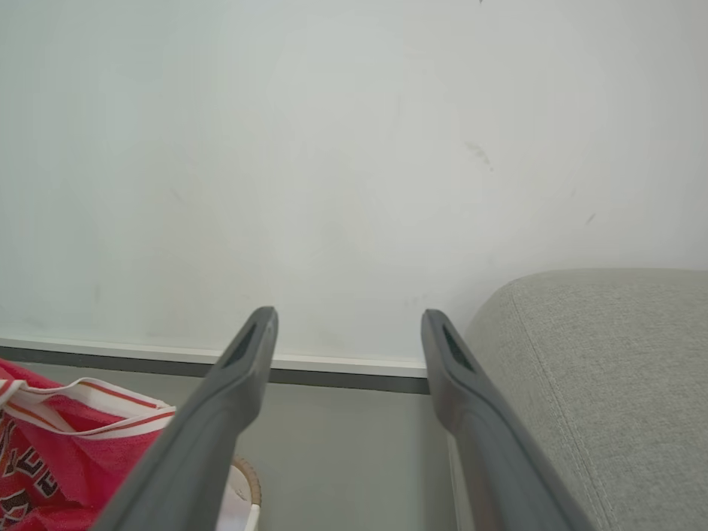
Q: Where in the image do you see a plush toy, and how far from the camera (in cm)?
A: I'd need a view that shows the plush toy, and this one doesn't.
